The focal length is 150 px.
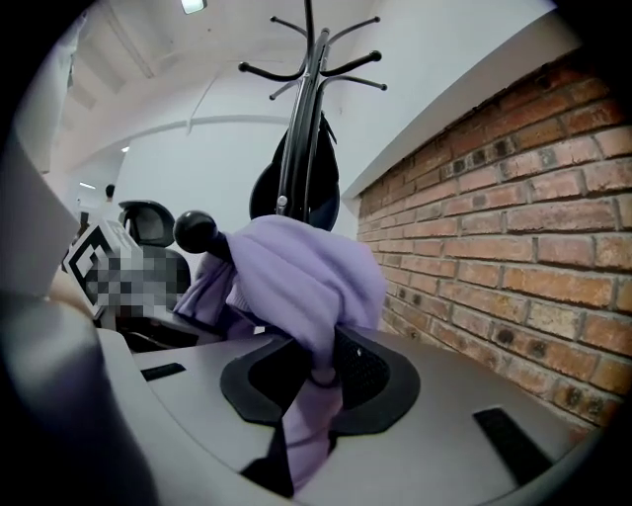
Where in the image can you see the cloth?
[296, 281]

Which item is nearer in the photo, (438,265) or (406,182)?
(438,265)

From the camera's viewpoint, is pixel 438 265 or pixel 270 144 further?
pixel 270 144

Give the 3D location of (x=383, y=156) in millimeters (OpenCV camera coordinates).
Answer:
(241, -360, 485)

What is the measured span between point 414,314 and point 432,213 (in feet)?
1.105

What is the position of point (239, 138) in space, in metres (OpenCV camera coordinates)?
(-0.682, -0.951, 0.990)

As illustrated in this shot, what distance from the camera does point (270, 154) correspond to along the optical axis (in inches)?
40.98

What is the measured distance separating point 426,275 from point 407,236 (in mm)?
169

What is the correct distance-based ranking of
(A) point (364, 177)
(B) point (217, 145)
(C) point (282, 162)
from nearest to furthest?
(C) point (282, 162), (A) point (364, 177), (B) point (217, 145)

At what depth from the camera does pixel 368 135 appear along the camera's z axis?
0.557 m

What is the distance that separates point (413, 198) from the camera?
49.0 cm

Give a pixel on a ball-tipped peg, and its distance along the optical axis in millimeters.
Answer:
[196, 230], 70 millimeters

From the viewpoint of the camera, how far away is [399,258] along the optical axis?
55.2cm

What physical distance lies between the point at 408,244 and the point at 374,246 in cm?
24.8

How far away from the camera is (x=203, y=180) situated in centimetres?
95.0

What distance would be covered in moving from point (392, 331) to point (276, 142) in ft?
4.862

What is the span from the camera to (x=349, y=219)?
1.006 m

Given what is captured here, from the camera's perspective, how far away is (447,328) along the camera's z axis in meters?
0.297

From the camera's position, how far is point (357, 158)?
2.237 feet
